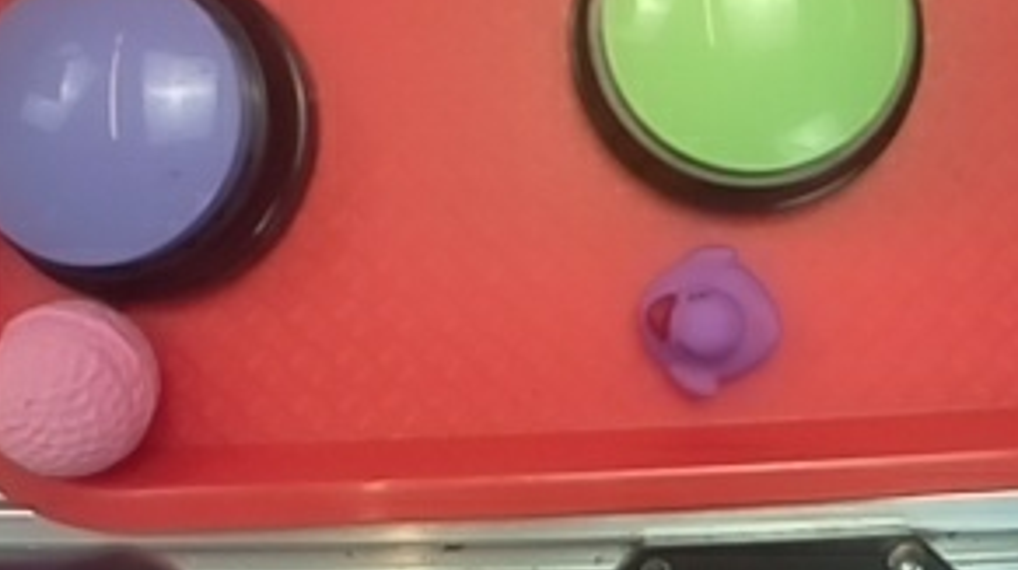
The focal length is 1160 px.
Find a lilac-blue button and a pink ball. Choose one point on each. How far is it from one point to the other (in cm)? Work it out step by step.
Lilac-blue button: pixel (117, 106), depth ≈ 26.3 cm
Pink ball: pixel (71, 382), depth ≈ 27.1 cm
Gap across the image ≈ 6.7 cm
Depth gap = 27.1 - 26.3 = 0.8 cm
Total distance = √(gap across the image² + depth gap²) = √(6.7² + 0.8²) = 6.7 cm
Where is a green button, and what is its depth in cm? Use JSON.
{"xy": [750, 22], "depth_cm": 27.6}
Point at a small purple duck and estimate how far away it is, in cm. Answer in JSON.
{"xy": [711, 319], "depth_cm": 28.5}
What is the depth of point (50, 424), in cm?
27.2
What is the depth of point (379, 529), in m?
0.290
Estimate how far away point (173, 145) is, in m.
0.265
